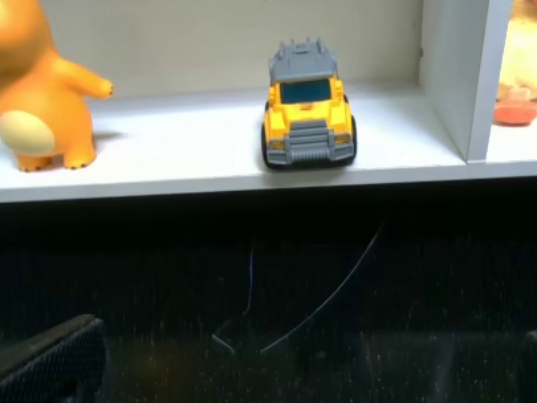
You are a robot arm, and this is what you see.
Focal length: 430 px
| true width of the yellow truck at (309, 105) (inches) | 2.1 |
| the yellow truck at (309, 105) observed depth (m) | 0.271 |
